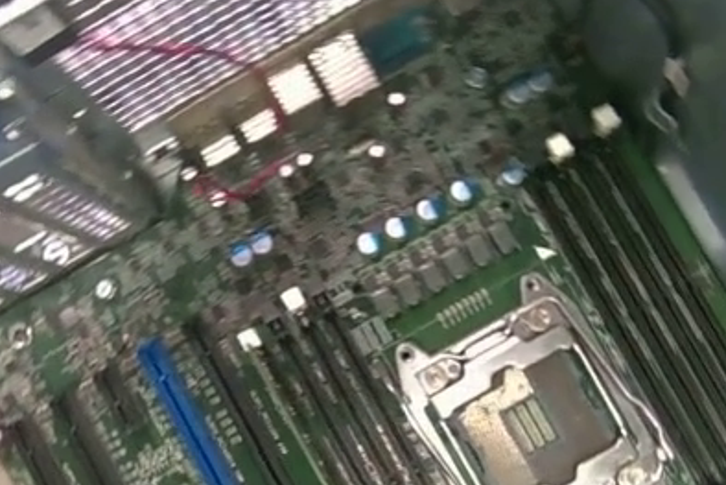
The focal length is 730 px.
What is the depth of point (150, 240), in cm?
29.4
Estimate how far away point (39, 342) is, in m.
0.296
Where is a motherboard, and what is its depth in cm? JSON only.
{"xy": [421, 347], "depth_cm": 28.3}
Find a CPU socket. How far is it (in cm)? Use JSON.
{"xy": [527, 412], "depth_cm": 28.0}
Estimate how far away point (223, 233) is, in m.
0.292
